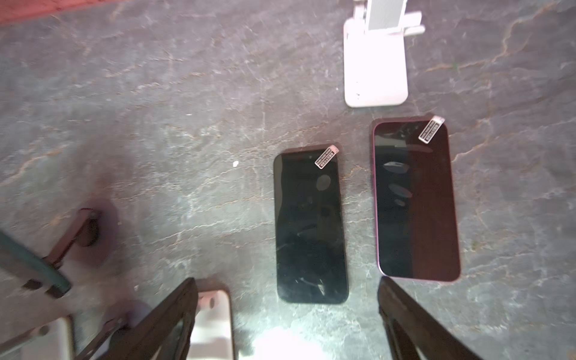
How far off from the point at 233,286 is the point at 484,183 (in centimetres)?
27.6

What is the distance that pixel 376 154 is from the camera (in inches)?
8.41

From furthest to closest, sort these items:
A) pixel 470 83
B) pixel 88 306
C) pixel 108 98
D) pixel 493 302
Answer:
pixel 108 98 > pixel 88 306 > pixel 470 83 > pixel 493 302

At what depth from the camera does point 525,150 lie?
198 millimetres

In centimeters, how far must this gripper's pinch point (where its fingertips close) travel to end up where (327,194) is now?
13.3

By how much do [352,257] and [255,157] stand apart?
15.0 centimetres

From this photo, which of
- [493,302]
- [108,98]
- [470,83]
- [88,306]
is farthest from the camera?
[108,98]

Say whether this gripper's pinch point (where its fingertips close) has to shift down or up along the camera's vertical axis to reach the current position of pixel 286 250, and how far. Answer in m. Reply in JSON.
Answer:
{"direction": "down", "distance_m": 0.025}

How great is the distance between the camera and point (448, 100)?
8.65 inches

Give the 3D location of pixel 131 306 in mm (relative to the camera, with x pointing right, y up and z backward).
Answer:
(-181, -146, -239)

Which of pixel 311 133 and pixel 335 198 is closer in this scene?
pixel 335 198

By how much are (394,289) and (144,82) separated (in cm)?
37.8

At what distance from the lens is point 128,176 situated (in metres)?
0.275

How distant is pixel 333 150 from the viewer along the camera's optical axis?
0.221 meters

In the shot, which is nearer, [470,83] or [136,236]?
[470,83]

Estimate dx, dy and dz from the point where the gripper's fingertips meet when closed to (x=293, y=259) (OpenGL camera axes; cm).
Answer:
(1.1, -3.2, -11.7)

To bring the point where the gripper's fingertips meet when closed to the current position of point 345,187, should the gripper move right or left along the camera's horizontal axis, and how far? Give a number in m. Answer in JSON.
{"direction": "right", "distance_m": 0.068}

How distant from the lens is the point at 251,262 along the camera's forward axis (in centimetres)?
22.5

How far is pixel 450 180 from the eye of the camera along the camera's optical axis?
0.196 metres

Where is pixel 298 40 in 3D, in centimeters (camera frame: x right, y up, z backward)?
(1.9, 16.6, -26.8)

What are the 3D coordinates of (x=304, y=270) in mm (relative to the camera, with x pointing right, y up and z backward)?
(20, -92, -207)

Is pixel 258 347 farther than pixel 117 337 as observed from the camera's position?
No

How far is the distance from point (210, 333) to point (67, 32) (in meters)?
0.518

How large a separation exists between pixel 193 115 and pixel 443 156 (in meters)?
0.297

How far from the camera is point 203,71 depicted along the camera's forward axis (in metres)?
0.287

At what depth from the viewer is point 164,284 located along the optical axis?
0.779ft

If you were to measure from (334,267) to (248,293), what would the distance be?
0.096 meters
